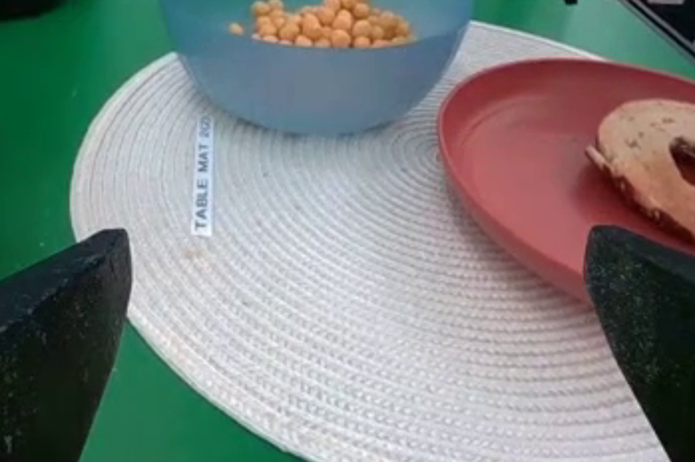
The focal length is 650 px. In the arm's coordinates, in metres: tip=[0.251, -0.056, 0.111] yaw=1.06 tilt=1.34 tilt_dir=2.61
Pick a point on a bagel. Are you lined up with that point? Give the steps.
Bagel: at (656, 130)
Spot straight below the gripper: below the picture
Error right in the picture ≈ 0.177 m
Error up in the picture ≈ 0.198 m
Picture right, in the arm's axes = (cos(yaw), sin(yaw)) = (cos(1.06), sin(1.06)) = (0.489, 0.872)
Picture up, in the arm's axes = (-sin(yaw), cos(yaw)) = (-0.872, 0.489)
Move = error right × picture right + error up × picture up = 0.177 × (0.489, 0.872) + 0.198 × (-0.872, 0.489) = (-0.086, 0.251) m
Target = tip + move = (0.251, -0.056) + (-0.086, 0.251) = (0.165, 0.195) m
Length of the move = √((-0.086)² + 0.251²) = 0.265 m
Lined up (within 0.02 m)? 0.265 ≥ 0.02, so no
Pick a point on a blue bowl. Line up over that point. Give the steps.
Blue bowl: at (305, 90)
Spot straight below the gripper: below the picture
Error right in the picture ≈ -0.004 m
Error up in the picture ≈ 0.191 m
Picture right, in the arm's axes = (cos(yaw), sin(yaw)) = (cos(1.06), sin(1.06)) = (0.489, 0.872)
Picture up, in the arm's axes = (-sin(yaw), cos(yaw)) = (-0.872, 0.489)
Move = error right × picture right + error up × picture up = -0.004 × (0.489, 0.872) + 0.191 × (-0.872, 0.489) = (-0.169, 0.090) m
Target = tip + move = (0.251, -0.056) + (-0.169, 0.090) = (0.082, 0.034) m
Length of the move = √((-0.169)² + 0.090²) = 0.191 m
Lined up to begin with (within 0.02 m)? 0.191 ≥ 0.02, so no
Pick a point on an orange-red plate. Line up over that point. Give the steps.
Orange-red plate: at (522, 116)
Spot straight below the gripper: below the picture
Error right in the picture ≈ 0.121 m
Error up in the picture ≈ 0.230 m
Picture right, in the arm's axes = (cos(yaw), sin(yaw)) = (cos(1.06), sin(1.06)) = (0.489, 0.872)
Picture up, in the arm's axes = (-sin(yaw), cos(yaw)) = (-0.872, 0.489)
Move = error right × picture right + error up × picture up = 0.121 × (0.489, 0.872) + 0.230 × (-0.872, 0.489) = (-0.141, 0.218) m
Target = tip + move = (0.251, -0.056) + (-0.141, 0.218) = (0.110, 0.162) m
Length of the move = √((-0.141)² + 0.218²) = 0.260 m
Lined up to begin with (within 0.02 m)? 0.260 ≥ 0.02, so no
